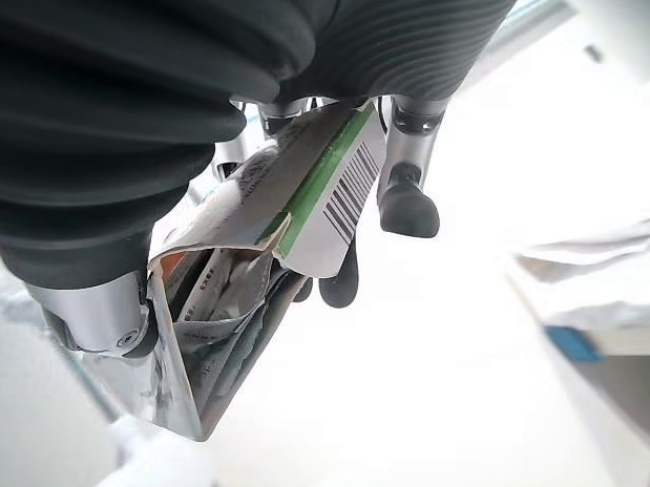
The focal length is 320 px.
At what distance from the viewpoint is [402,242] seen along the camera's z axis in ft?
2.671

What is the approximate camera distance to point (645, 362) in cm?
87.1

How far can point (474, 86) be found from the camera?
39.43 inches

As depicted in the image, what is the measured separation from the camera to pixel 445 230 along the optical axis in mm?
849
